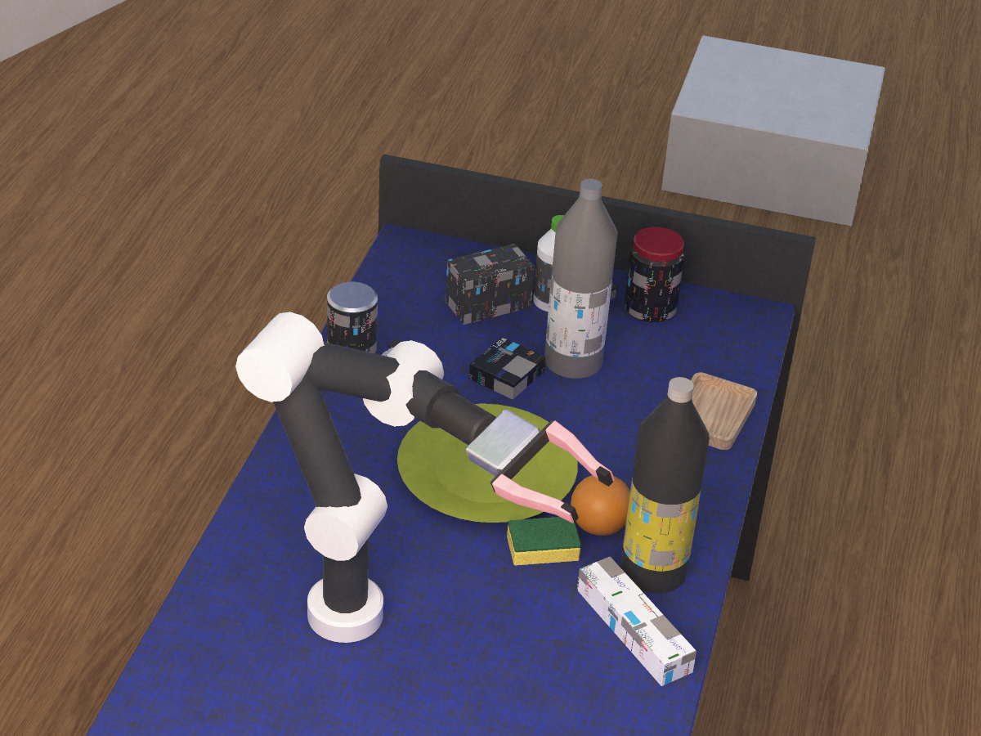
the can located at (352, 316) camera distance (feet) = 8.8
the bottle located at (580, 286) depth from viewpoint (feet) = 8.7
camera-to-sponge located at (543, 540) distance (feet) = 8.0
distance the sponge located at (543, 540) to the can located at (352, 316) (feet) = 1.6
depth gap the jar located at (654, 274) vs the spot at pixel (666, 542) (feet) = 1.5
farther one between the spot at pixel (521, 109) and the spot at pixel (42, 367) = spot at pixel (521, 109)
